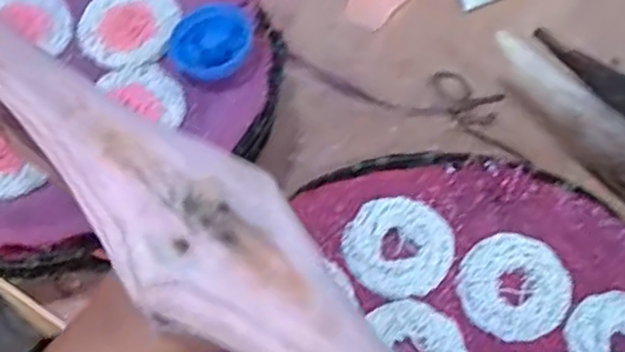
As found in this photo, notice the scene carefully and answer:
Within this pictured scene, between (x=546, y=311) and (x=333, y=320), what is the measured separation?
301 mm

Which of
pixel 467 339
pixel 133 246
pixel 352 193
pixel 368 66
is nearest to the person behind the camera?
pixel 133 246

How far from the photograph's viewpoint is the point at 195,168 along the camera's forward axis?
272mm

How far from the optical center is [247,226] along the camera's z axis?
267 millimetres

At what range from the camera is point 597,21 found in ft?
2.154

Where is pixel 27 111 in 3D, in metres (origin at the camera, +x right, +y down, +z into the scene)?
(-0.114, -0.026, 0.279)

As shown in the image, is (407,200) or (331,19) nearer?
(407,200)

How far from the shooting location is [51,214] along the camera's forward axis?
469mm

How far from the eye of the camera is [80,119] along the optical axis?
0.278 m

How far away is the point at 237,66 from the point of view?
1.725 feet

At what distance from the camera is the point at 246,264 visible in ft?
0.850

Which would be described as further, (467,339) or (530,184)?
(530,184)

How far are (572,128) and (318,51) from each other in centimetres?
22.5

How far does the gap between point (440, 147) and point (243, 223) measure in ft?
1.113

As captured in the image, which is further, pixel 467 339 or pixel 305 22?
pixel 305 22

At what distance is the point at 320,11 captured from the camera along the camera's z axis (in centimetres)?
64.3

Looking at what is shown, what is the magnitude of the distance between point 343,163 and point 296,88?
0.084 m

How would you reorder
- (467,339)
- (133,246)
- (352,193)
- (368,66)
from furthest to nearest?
1. (368,66)
2. (352,193)
3. (467,339)
4. (133,246)

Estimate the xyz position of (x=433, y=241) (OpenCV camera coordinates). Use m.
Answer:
(0.092, 0.050, 0.527)

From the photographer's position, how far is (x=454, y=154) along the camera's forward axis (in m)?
0.567

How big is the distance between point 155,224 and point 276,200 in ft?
0.157

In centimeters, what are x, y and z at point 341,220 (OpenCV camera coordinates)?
(2.3, 3.5, 53.3)

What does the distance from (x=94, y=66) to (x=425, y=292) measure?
303 millimetres
